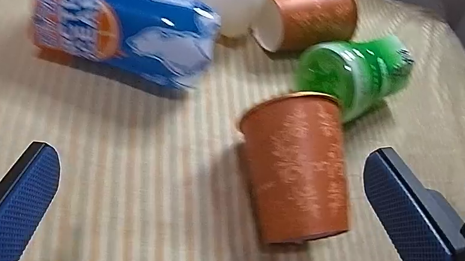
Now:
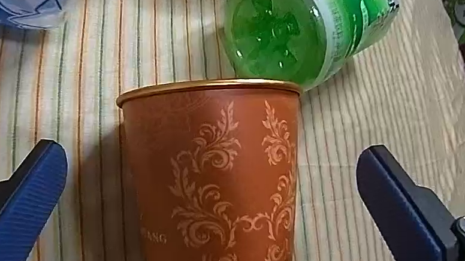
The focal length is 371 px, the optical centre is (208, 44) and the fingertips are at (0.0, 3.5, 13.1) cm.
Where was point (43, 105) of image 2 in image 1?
[190, 132]
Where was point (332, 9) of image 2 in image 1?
[358, 65]
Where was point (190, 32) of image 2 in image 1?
[273, 93]
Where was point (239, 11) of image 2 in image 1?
[301, 74]
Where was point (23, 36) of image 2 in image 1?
[172, 95]
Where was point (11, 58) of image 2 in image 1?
[167, 108]
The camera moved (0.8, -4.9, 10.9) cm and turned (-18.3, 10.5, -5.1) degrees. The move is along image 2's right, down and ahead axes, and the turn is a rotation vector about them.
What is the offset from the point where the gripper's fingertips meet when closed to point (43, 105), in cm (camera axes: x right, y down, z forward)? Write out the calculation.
Same point in image 1: (190, 132)
Lens distortion: large, but it has little effect on this depth
With the camera's turn undone = (190, 132) rotated by (18.3, -10.5, 5.1) degrees = (119, 7)
Parallax in y = 7 - 105 = -98 px
Pixels from centre = 7 - 44 = -37 px
Depth = (focal length · move down - pixels from centre · move ahead) / parallax = (371 · (-4.9) - (-37) · 10.9) / (-98) = (-1817.9 - (-403.3)) / (-98) = -1414.6 / (-98) = 14.4 cm
Right of the camera ≈ -7.0 cm
Down from the camera ≈ 2.6 cm
Offset = (right, down, depth) - fingertips = (-7.0, 2.6, 14.4) - (0.0, 3.5, 13.1) = (-7.0, -0.9, 1.3) cm
Between the fingers? no
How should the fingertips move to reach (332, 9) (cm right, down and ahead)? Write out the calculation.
Same point in image 1: (358, 65)
Lens distortion: small
With the camera's turn undone = (358, 65) rotated by (18.3, -10.5, 5.1) degrees = (289, -44)
Parallax in y = -44 - 9 = -53 px
Pixels from centre = -44 - 44 = -88 px
Depth = (focal length · move down - pixels from centre · move ahead) / parallax = (371 · (-4.9) - (-88) · 10.9) / (-53) = (-1817.9 - (-959.2)) / (-53) = -858.7 / (-53) = 16.2 cm
Right of the camera ≈ 5.7 cm
Down from the camera ≈ -1.6 cm
Offset = (right, down, depth) - fingertips = (5.7, -1.6, 16.2) - (0.0, 3.5, 13.1) = (5.7, -5.1, 3.1) cm
Between the fingers? no
